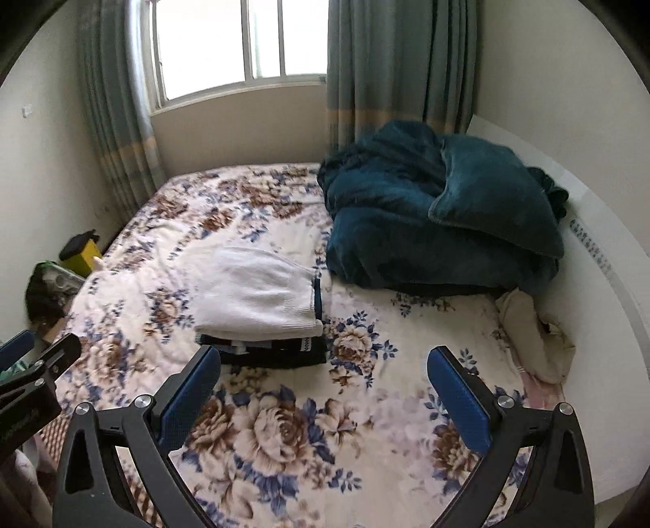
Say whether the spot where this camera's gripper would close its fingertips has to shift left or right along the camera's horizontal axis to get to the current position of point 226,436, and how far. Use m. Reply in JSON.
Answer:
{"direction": "left", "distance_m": 0.229}

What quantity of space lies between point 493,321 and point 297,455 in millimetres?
740

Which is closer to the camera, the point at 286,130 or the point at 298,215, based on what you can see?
the point at 298,215

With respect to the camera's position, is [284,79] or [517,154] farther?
[284,79]

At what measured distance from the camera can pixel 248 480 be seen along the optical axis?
402 millimetres

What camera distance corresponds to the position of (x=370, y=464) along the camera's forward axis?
44.4cm

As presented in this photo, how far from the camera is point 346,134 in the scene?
1299mm

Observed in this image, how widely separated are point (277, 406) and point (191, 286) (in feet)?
1.422

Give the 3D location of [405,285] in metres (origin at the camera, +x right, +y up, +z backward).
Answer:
(0.255, -0.040, -0.748)

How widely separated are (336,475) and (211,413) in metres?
0.333

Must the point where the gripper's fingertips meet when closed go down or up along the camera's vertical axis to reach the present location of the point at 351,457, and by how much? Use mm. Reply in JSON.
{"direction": "down", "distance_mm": 391}

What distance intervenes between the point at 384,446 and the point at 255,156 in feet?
5.349

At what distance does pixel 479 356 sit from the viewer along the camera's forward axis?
63.3cm

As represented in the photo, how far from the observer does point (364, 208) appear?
687 mm

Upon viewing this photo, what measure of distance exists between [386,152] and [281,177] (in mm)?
565

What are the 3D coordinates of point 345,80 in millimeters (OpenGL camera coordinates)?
(126, 1044, -1065)

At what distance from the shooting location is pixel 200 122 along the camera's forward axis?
4.155 ft

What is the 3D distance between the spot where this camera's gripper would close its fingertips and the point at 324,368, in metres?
0.522

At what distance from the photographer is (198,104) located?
117.9cm

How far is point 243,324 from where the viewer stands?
19.22 inches

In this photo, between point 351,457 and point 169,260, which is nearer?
point 351,457

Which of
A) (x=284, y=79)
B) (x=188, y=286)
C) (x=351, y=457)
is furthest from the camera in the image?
(x=284, y=79)

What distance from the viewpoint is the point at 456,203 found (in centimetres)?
59.4

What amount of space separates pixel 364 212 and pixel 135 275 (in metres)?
0.801

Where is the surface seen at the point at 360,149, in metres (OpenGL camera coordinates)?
(0.147, 0.475, -0.880)

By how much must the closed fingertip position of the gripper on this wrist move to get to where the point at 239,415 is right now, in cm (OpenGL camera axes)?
(-20.1, -30.7, -37.9)

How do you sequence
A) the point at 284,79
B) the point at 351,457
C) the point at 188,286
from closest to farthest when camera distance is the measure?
1. the point at 351,457
2. the point at 188,286
3. the point at 284,79
